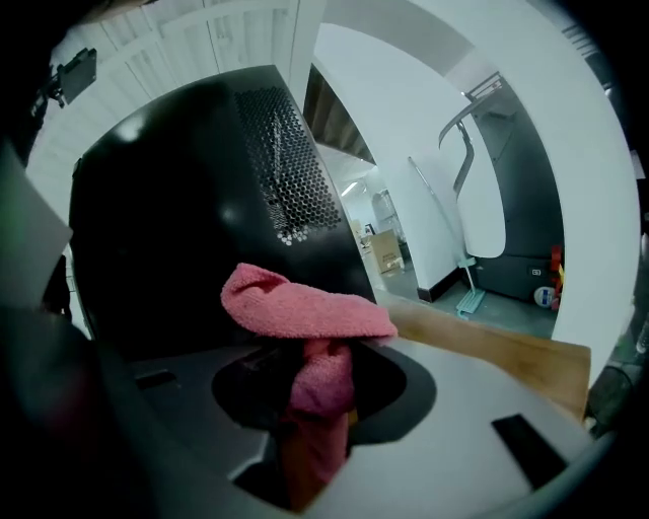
Operator: Is the cloth located more distant from the camera compared to point (454, 237)? Reply YES or NO.
Robot: NO
Operator: Of point (347, 146) and point (253, 305), which lies nearer to the camera?
Robot: Point (253, 305)
